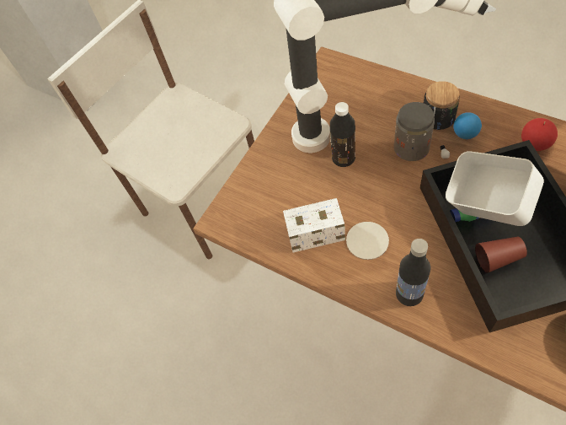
The jar near (413, 131) is how far from the bin near (495, 187)?
a. 1.8 ft b. 2.9 ft c. 0.7 ft d. 1.2 ft
Answer: c
How far is the coaster near (367, 240) from me, looking through this camera?
a. 7.8 ft b. 4.2 ft
Answer: b
How much depth separates the bin near (495, 187) from the surface at (121, 187)?
a. 4.3 ft b. 9.4 ft
Answer: a
Depth estimate for the cup near (499, 253), please.
a. 3.8 ft b. 1.7 ft
Answer: a
Please compute the straight-line distance between the cup near (499, 253) and the coaster near (367, 240).
a. 1.8 ft b. 0.5 ft c. 0.3 ft d. 0.9 ft
Answer: d
Distance of the jar near (413, 131) from the lens?
a. 0.9 ft b. 4.2 ft c. 1.9 ft d. 0.4 ft
Answer: b
Is the surface at (330, 303) more remote from the camera than the surface at (374, 241)?
a. No b. Yes
Answer: b
farther from camera: the surface at (505, 357) than the surface at (136, 100)?
a. No b. Yes
Answer: a
